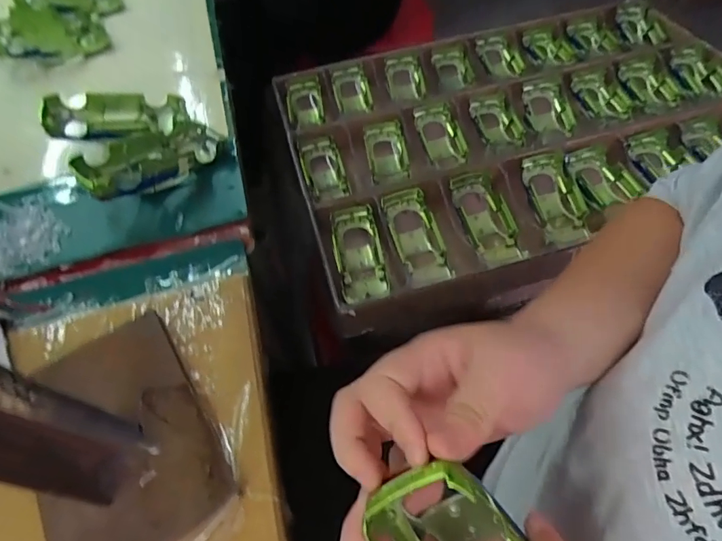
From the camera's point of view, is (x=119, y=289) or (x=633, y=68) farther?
(x=633, y=68)

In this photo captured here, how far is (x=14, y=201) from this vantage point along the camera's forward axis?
0.43 m

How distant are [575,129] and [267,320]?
2.523 feet

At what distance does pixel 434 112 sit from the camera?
640mm

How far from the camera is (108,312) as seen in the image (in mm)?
341

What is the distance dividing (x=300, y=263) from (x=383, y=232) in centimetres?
55.6

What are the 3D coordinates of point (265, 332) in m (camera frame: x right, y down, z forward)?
(-0.230, 0.150, 1.071)

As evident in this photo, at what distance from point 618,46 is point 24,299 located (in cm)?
87.2

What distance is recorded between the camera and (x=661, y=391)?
0.23m

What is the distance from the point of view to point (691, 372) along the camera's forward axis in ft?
0.71

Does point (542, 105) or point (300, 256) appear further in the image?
point (300, 256)

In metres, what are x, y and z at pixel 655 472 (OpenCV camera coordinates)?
(0.143, 0.099, 0.216)

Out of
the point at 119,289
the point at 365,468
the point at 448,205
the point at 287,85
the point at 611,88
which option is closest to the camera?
the point at 365,468

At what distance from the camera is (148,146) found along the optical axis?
422 millimetres

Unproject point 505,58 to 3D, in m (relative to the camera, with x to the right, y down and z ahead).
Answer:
(0.238, -0.350, 0.734)

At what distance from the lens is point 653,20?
732 millimetres

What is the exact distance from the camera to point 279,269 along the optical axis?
1.06 m

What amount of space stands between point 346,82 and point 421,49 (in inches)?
5.16

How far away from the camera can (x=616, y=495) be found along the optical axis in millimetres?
232

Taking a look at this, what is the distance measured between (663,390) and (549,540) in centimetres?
9.7

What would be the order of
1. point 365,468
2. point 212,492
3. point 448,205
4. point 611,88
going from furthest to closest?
point 611,88, point 448,205, point 212,492, point 365,468

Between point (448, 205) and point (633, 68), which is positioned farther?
point (633, 68)

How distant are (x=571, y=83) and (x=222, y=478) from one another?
2.291ft
